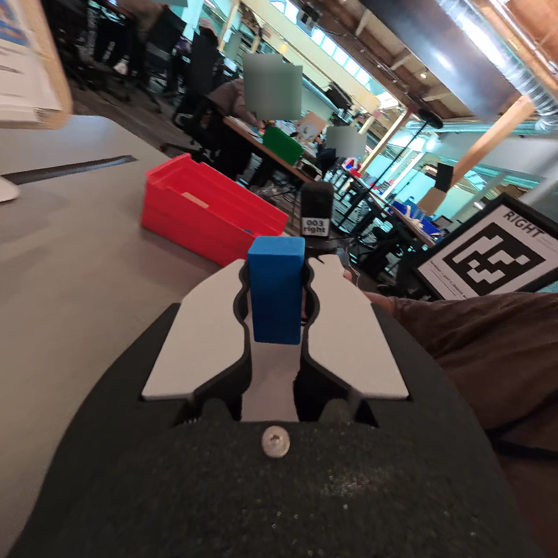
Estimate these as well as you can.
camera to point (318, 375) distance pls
~6.9cm

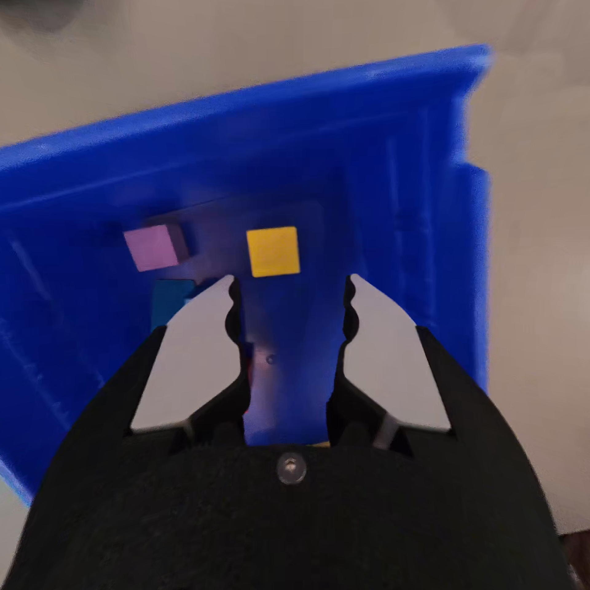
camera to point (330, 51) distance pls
~15.4cm

